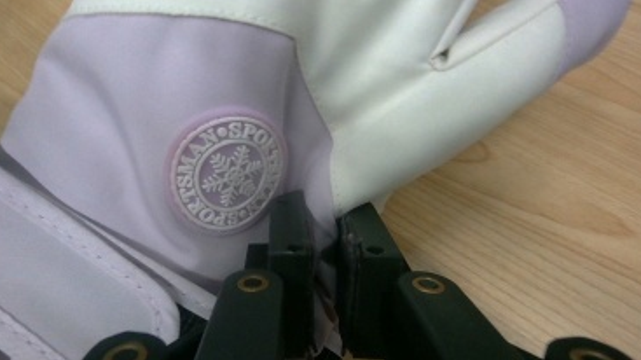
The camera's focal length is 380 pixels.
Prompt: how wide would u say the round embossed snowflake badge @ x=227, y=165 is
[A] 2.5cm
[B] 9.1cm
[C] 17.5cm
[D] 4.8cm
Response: A

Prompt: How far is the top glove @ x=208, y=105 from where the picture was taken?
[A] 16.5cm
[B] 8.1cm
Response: B

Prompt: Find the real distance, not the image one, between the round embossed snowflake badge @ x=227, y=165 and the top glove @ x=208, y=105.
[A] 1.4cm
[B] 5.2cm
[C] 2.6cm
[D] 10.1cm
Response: A

